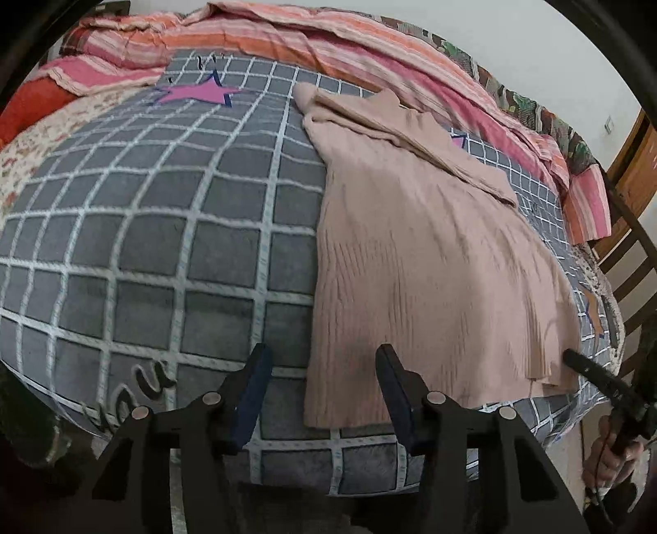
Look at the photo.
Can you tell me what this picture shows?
A pinkish-beige knitted garment lies on a grey checked bedcover with striped fabric bunched up behind it, while black gripper jaws reach in from below.
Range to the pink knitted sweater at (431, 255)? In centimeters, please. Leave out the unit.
16.2
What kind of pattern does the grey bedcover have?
It has a grid of pale lines forming checks.
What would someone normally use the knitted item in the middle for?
Wearing as clothing
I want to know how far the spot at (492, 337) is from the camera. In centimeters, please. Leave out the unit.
14.5
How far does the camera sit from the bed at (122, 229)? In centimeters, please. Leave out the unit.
10.7
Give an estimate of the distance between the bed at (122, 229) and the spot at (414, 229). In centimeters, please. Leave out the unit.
18.9
